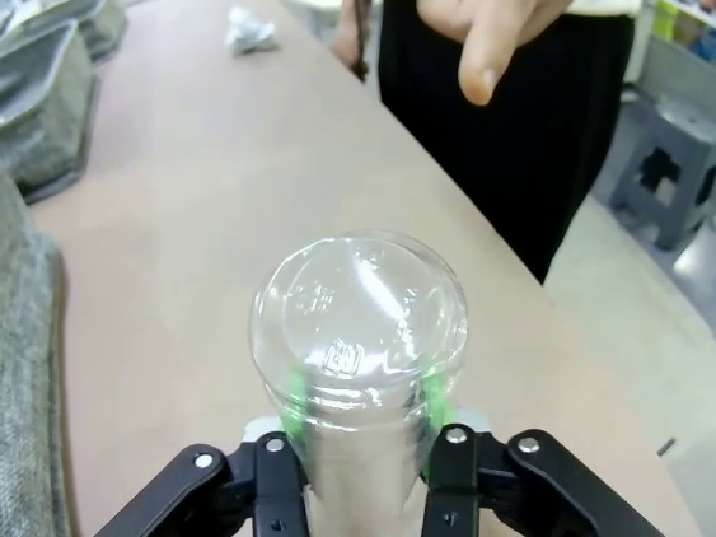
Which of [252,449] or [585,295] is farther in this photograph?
[585,295]

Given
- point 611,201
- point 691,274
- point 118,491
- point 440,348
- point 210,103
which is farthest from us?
point 611,201

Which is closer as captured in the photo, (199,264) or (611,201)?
(199,264)

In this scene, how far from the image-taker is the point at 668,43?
194.6cm

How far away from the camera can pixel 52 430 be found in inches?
7.37

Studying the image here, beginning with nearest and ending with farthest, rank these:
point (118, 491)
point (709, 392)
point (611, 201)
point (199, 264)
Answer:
point (118, 491)
point (199, 264)
point (709, 392)
point (611, 201)

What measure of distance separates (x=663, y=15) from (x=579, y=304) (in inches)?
72.67

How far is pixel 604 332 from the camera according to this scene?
1.349 m

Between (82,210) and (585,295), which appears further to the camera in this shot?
(585,295)

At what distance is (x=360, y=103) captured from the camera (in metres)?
0.400

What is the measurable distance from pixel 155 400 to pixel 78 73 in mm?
397

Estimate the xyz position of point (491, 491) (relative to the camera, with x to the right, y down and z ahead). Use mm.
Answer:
(33, 54, 100)

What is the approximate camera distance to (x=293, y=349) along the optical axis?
0.100 meters

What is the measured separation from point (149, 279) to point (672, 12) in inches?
110.36

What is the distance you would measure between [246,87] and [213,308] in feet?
0.941

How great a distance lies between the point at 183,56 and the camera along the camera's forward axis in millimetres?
536

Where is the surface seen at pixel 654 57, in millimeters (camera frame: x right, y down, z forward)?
(1707, -1194, 2084)

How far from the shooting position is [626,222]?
66.69 inches

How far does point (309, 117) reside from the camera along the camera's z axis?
38.7cm

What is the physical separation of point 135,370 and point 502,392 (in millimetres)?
186

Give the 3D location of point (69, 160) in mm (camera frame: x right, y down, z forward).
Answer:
(-250, -94, 344)

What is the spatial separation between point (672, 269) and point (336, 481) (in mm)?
1860

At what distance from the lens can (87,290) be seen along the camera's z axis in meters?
0.262
